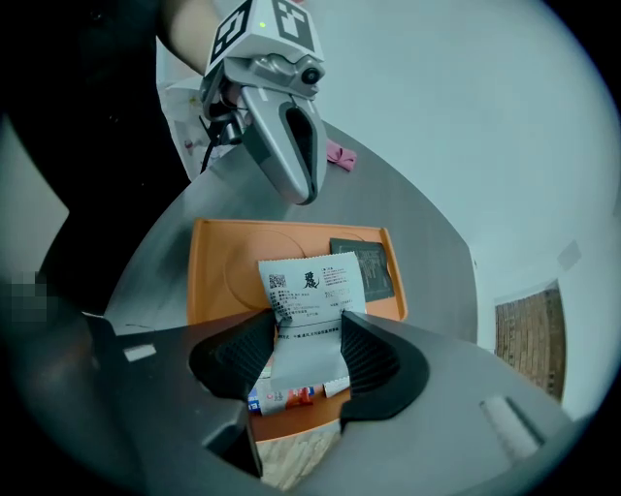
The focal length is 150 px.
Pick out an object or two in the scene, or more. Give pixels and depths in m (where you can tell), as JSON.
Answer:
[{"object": "colourful packet", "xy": [281, 394]}, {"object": "dark packet", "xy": [364, 264], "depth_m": 0.176}, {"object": "orange tray", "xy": [218, 280], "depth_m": 0.116}]

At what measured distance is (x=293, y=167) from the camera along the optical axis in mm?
109

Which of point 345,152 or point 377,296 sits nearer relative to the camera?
point 377,296

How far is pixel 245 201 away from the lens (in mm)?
235

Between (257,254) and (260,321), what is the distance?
2.80 inches

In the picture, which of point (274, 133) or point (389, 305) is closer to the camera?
point (274, 133)

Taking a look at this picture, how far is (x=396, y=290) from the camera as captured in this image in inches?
7.03

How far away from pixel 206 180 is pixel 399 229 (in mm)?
466

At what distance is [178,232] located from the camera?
0.18 meters

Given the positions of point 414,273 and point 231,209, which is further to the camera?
point 414,273

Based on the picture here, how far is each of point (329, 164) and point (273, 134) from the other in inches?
11.85

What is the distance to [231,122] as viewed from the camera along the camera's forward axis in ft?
0.38

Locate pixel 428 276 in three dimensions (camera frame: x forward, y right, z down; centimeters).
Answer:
(34.9, 34.0, 9.5)

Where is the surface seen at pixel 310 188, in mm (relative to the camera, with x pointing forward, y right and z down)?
(122, 0, -48)

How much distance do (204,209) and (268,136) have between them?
180mm

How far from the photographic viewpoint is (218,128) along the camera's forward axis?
0.406 ft

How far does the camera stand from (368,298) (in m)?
0.16

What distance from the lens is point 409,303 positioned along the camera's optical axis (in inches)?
11.29
